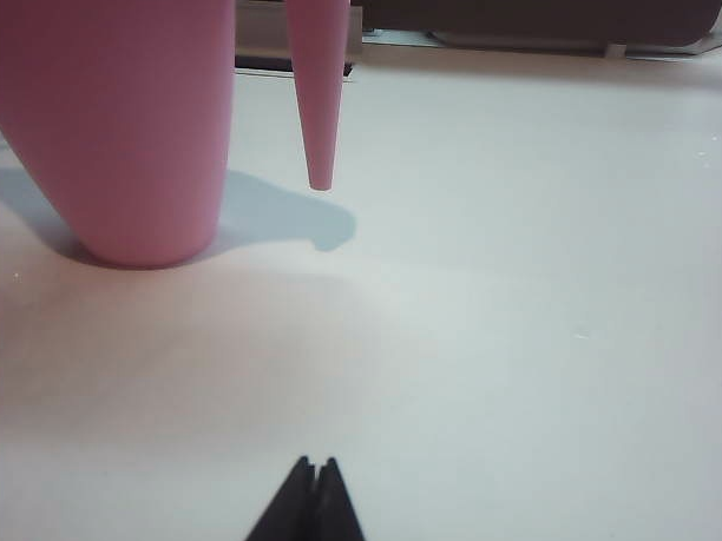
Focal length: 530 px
- d_depth(pixel <479, 97>, the watering can near <126, 121>): 32.6 centimeters.
- d_depth(pixel <551, 303>, pixel <590, 426>): 6.7 centimeters.
- d_depth(pixel <721, 120>, pixel <438, 448>): 30.1 centimeters.
- straight-line distance the watering can near <126, 121> to pixel <551, 303>: 24.5 centimeters.
- distance from camera to pixel <445, 358>: 27.8 centimeters.
- range pixel <721, 120> to pixel <590, 426>: 44.8 centimeters.
- pixel <179, 55> depth value: 24.4 centimeters.
